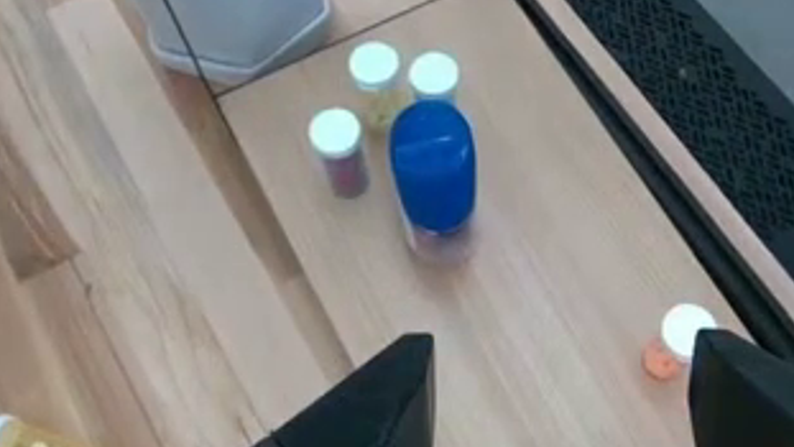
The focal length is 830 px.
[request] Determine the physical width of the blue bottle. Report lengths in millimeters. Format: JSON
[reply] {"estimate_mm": 36}
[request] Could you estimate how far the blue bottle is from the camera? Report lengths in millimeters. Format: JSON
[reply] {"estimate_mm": 393}
